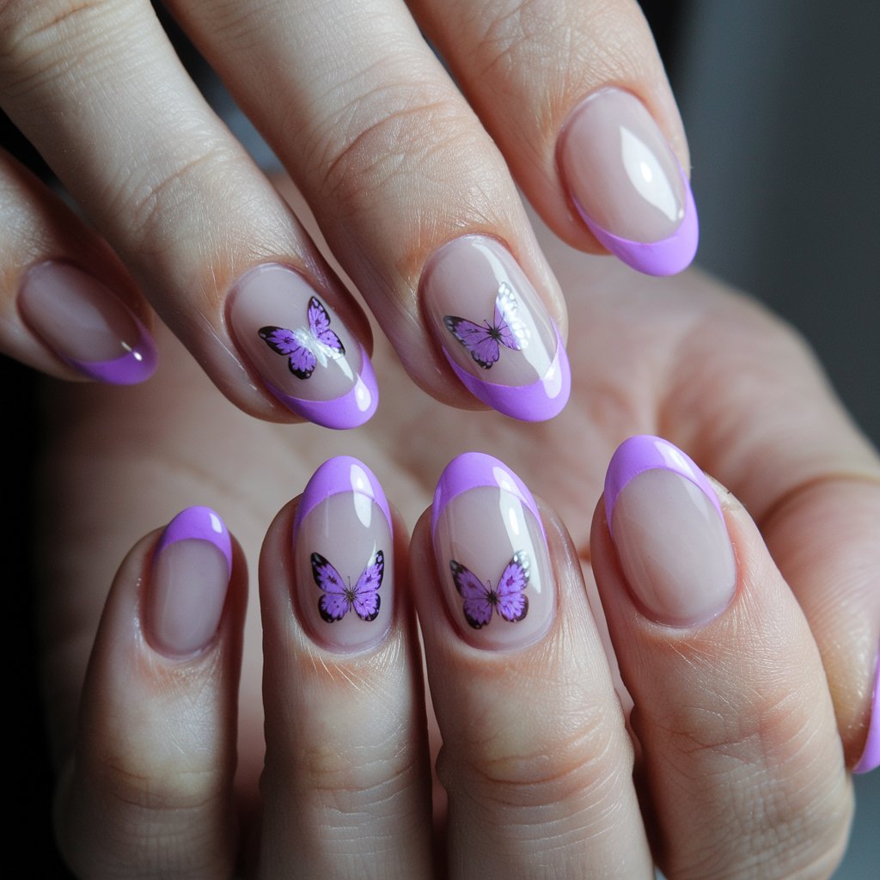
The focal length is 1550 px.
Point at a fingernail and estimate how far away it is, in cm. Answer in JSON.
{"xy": [491, 554], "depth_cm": 13.1}
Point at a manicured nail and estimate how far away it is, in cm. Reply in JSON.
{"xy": [668, 534], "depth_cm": 13.1}
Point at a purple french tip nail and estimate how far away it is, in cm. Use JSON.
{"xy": [628, 183], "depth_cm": 13.6}
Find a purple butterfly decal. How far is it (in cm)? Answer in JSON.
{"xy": [491, 331], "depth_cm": 13.1}
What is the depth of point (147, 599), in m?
0.139
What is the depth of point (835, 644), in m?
0.140
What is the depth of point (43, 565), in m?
0.168
